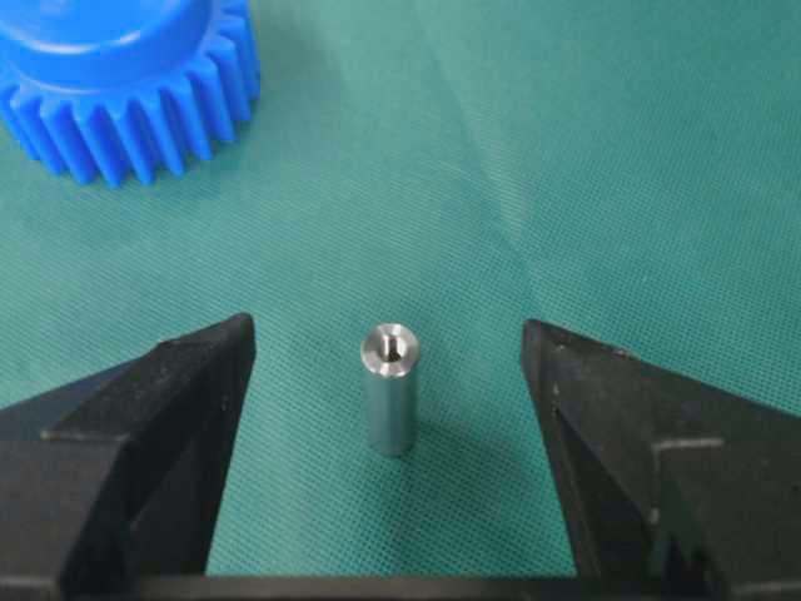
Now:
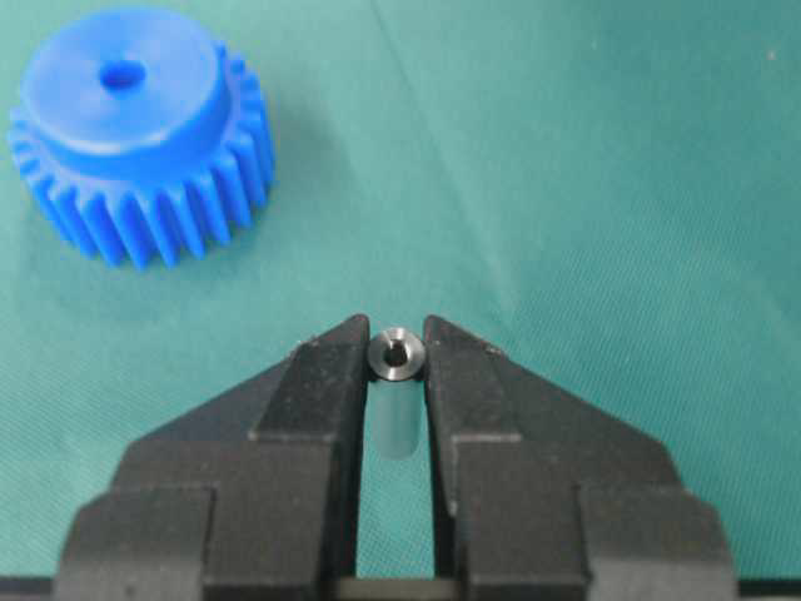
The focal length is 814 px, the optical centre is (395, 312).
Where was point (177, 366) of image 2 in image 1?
[153, 289]
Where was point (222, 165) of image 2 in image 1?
[200, 73]
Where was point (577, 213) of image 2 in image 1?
[589, 127]
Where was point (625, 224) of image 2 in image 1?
[641, 138]
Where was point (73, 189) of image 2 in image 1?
[37, 98]
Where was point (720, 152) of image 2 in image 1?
[744, 62]
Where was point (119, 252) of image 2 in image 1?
[90, 168]
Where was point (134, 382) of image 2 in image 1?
[106, 306]
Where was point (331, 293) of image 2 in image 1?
[321, 212]
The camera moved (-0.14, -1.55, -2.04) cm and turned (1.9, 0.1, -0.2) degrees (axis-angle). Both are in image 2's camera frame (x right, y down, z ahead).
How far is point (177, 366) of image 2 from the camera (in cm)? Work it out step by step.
In image 1: (153, 289)
Lens distortion: small
With the camera's turn undone = (153, 289) rotated by (-1.9, -0.1, 0.2) degrees = (152, 315)
Shift in y = 315 − 366 = -51 px
Pixels from centre = 315 − 312 = 3 px
Depth = (focal length × move down − pixels from centre × move ahead) ÷ shift = (814 × (-1.55) − 3 × (-2.04)) ÷ (-51) = (-1261.7 − (-6.12)) ÷ (-51) = -1255.58 ÷ (-51) = 24.6 cm
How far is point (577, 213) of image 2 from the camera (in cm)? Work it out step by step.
In image 1: (589, 127)
Lens distortion: small
With the camera's turn undone = (589, 127) rotated by (-1.9, -0.1, 0.2) degrees = (587, 156)
Shift in y = 156 − 213 = -57 px
Pixels from centre = 156 − 312 = -156 px
Depth = (focal length × move down − pixels from centre × move ahead) ÷ shift = (814 × (-1.55) − (-156) × (-2.04)) ÷ (-57) = (-1261.7 − 318.24) ÷ (-57) = -1579.94 ÷ (-57) = 27.7 cm
